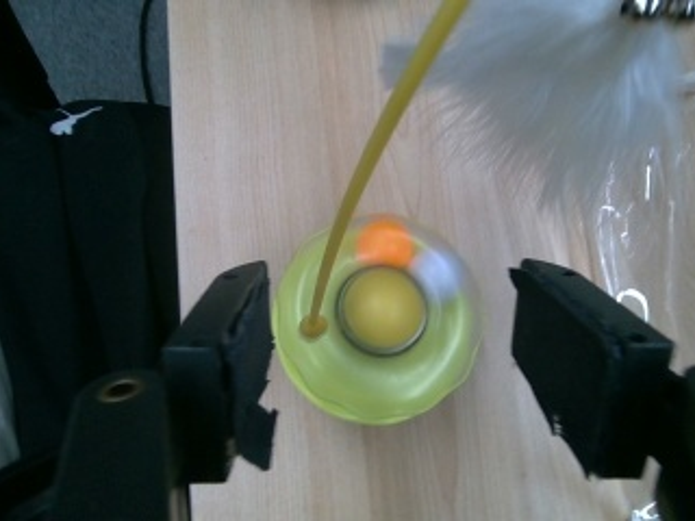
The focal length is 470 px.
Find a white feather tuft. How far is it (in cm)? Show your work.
Pixel: (557, 72)
Opposite edges: (444, 102), (678, 102)
Span in the image = 678 - 444 = 234 px
Real span ≈ 14.3 cm
Depth = focal length · real span / span in the image = 470 · 14.3 / 234 = 28.7 cm
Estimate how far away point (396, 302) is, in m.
0.19
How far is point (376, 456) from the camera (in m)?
0.23
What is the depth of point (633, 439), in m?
0.07
